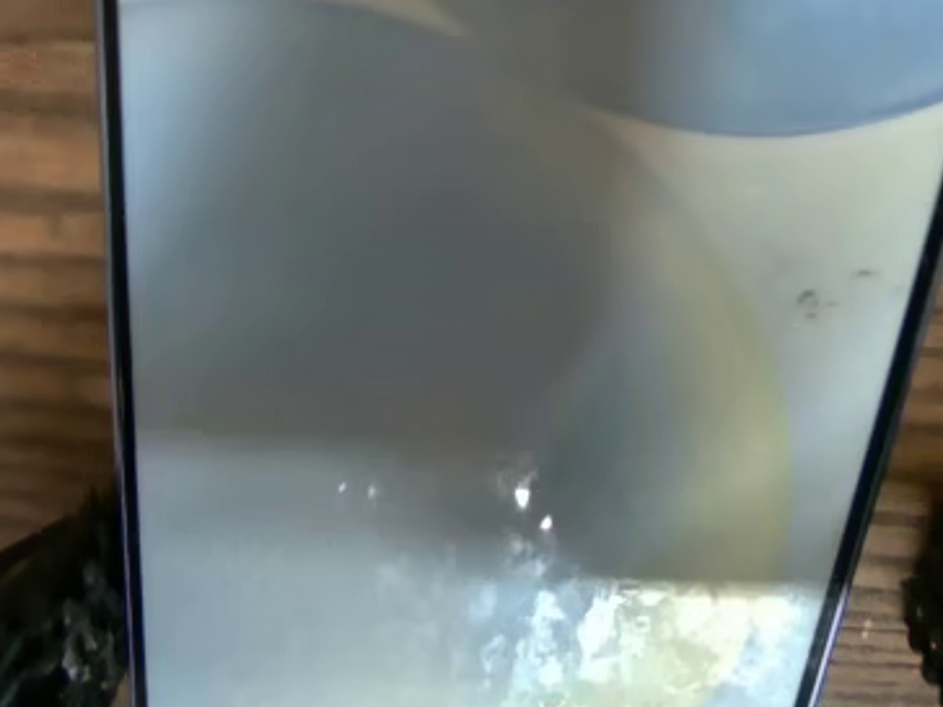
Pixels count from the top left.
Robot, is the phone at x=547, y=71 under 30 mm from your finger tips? No.
